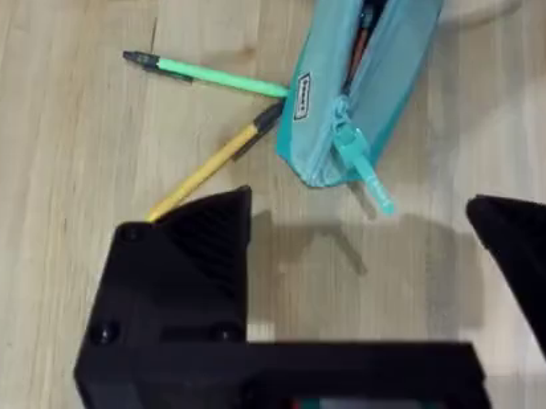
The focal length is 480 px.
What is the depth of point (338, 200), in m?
0.370
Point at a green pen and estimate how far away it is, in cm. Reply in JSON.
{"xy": [154, 64], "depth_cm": 40.2}
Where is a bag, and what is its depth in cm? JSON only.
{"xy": [339, 115], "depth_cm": 29.5}
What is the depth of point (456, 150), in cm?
36.6
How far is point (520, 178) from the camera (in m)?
0.356
